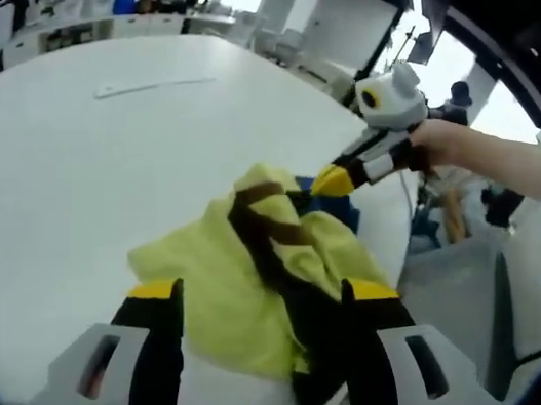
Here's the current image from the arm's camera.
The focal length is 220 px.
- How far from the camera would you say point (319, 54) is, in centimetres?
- Somewhere near 402.6 centimetres.
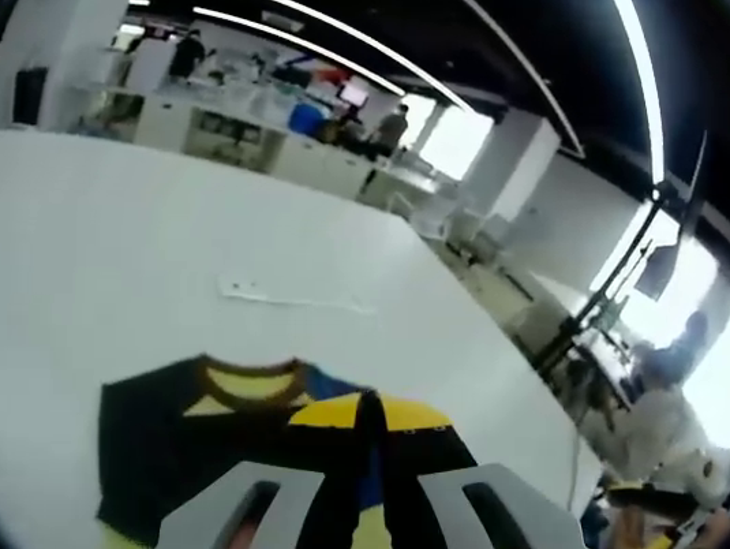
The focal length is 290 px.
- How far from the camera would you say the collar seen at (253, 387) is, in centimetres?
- Somewhere near 29.6 centimetres.
